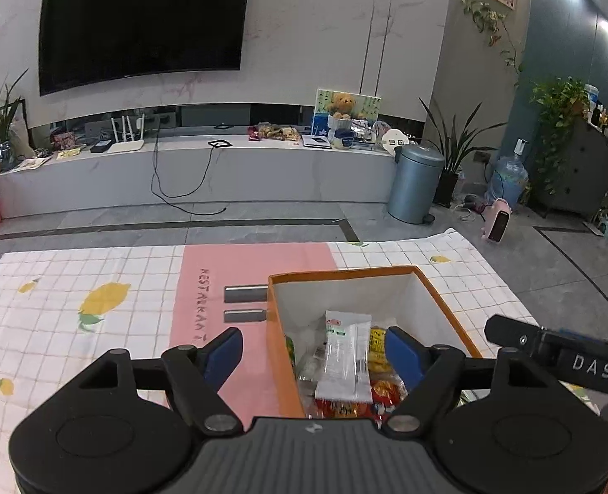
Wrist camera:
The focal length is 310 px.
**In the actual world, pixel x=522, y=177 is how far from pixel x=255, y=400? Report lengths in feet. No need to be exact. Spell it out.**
Eight feet.

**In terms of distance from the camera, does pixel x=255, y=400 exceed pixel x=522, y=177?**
No.

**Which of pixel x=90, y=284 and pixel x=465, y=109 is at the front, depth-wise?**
Pixel x=90, y=284.

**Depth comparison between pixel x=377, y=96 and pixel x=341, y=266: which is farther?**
Pixel x=377, y=96.

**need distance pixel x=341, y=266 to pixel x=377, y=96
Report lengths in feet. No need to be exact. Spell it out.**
Five feet.

